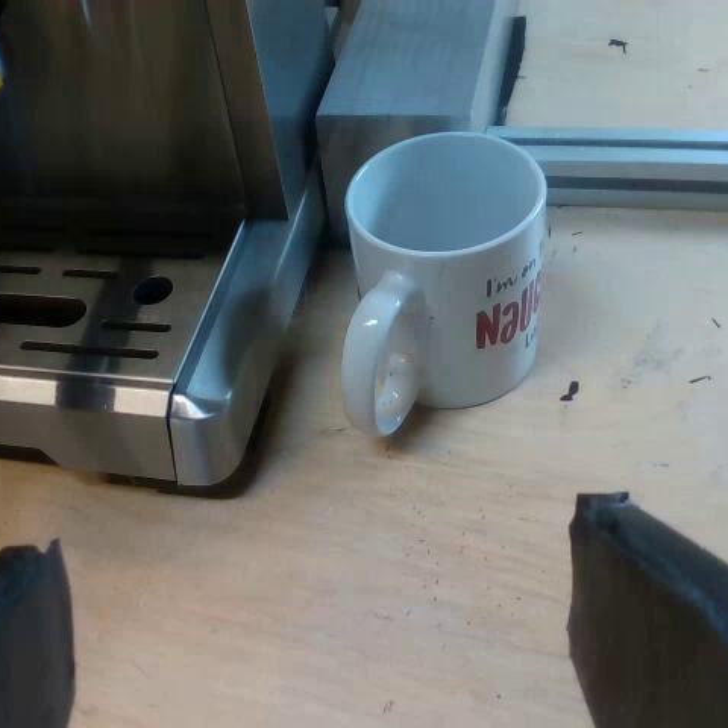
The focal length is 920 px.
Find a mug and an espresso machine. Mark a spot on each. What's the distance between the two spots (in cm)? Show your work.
Mug: at (448, 208), depth: about 42.4 cm
Espresso machine: at (76, 294), depth: about 43.3 cm
Difference in the image plane: about 17.6 cm
Depth difference = 43.3 - 42.4 = 0.9 cm
Straight-line distance = sqrt(difference in the image plane^2 + depth difference^2) = sqrt(17.6^2 + 0.9^2) = 17.6 cm
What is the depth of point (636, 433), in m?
0.402
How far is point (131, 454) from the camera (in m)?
0.398
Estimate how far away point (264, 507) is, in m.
0.406
